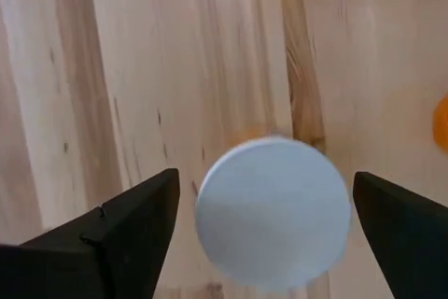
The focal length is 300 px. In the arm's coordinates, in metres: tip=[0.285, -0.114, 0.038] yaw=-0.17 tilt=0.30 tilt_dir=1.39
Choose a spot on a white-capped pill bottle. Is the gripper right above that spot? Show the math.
White-capped pill bottle: at (272, 211)
Where the gripper would land: (271, 187)
Error right in the picture ~ -0.002 m
Error up in the picture ~ -0.001 m
Picture right, in the arm's axes = (cos(yaw), sin(yaw)) = (cos(-0.17), sin(-0.17)) = (0.986, -0.169)
Picture up, in the arm's axes = (-sin(yaw), cos(yaw)) = (0.169, 0.986)
Move = error right * picture right + error up * picture up = -0.002 * (0.986, -0.169) + (-0.001) * (0.169, 0.986) = (-0.002, -0.001) m
Goal = tip + move = (0.285, -0.114) + (-0.002, -0.001) = (0.283, -0.115) m
Distance to move = sqrt((-0.002)**2 + (-0.001)**2) = 0.002 m
Lined up (within 0.02 m)? 0.002 < 0.02, so yes
